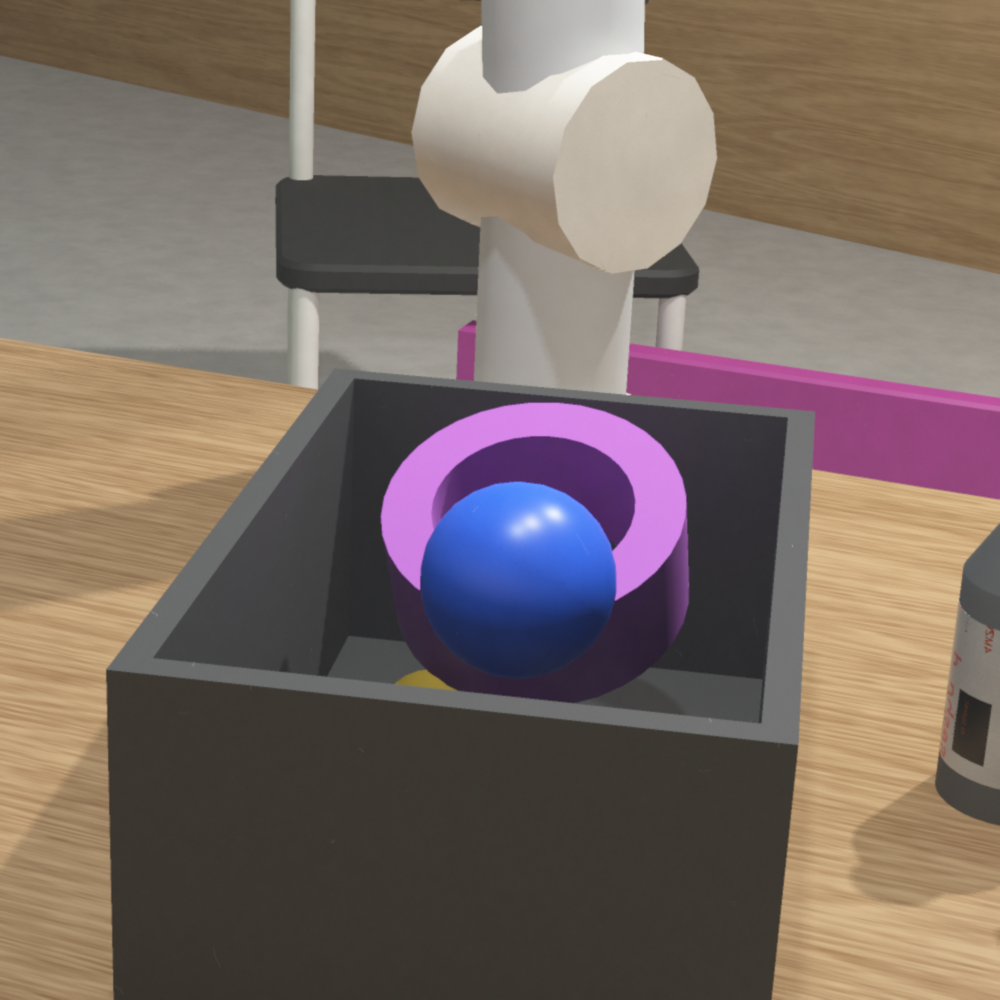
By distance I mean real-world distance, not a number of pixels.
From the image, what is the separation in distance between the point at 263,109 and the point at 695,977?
15.698ft

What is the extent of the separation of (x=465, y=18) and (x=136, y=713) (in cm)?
429.9

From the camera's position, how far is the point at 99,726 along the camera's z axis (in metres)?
0.85

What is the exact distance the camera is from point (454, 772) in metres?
0.62

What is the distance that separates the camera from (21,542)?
1.02 m

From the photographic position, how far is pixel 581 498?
0.85 m

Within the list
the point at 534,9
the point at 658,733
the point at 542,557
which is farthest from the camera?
the point at 534,9

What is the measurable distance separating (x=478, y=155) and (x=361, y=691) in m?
0.48

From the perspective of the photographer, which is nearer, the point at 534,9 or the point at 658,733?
the point at 658,733

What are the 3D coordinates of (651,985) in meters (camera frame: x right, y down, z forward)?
(0.045, 0.143, 0.636)

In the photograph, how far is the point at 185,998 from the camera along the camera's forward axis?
66.3cm

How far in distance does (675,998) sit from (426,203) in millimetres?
1881

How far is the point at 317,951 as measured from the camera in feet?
2.13

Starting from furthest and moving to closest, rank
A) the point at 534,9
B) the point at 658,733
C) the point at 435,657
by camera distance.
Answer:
the point at 534,9
the point at 435,657
the point at 658,733

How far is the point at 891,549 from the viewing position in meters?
1.07

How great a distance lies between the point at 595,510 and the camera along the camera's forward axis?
84.7 cm

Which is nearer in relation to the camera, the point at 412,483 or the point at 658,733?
the point at 658,733

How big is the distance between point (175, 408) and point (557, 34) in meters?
0.34

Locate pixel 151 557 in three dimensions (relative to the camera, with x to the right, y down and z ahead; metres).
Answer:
(-0.164, 0.027, 1.014)

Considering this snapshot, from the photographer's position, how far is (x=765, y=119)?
14.282 feet

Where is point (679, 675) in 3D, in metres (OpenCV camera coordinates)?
(0.076, 0.074, 0.913)

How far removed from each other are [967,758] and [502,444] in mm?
212

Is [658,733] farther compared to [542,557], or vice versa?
[542,557]
